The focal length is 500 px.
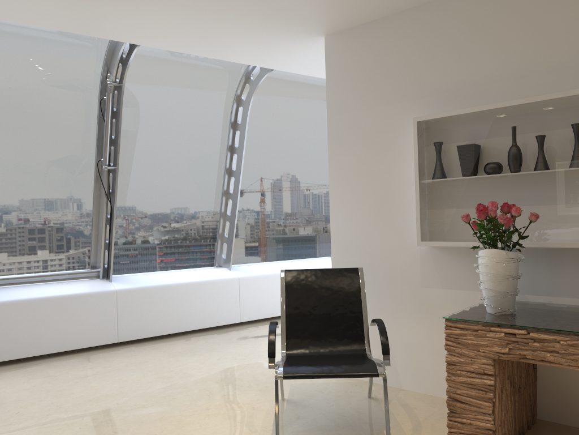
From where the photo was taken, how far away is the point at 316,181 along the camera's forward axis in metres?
7.40

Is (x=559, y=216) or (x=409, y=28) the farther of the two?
(x=409, y=28)

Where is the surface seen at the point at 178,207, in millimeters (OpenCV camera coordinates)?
(-1376, -130, 6240)

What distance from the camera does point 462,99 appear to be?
3531mm

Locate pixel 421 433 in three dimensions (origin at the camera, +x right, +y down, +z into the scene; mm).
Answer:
(810, 1320, 3077)

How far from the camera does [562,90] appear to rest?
3.11 metres

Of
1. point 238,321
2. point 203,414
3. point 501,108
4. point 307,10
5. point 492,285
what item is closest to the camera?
point 492,285

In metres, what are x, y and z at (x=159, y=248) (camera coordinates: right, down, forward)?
(-1.62, 0.39, 6.23)

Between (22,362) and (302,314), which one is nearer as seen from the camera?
(302,314)

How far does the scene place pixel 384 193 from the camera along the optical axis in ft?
13.0

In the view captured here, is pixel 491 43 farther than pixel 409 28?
No

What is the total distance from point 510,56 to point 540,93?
325 mm

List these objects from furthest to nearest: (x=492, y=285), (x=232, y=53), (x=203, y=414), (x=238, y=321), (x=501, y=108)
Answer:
1. (x=238, y=321)
2. (x=232, y=53)
3. (x=203, y=414)
4. (x=501, y=108)
5. (x=492, y=285)

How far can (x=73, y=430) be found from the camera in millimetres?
3282

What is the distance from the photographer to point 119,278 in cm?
577

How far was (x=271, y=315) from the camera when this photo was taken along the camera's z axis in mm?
6664

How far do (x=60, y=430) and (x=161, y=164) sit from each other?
3.36 m

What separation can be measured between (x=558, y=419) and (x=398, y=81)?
8.42ft

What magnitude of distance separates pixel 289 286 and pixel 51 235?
3.14 metres

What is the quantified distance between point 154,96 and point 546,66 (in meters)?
4.06

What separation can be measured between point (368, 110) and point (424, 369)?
2048 mm

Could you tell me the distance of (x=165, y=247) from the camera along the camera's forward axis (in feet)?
20.6

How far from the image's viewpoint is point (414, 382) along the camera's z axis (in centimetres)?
381
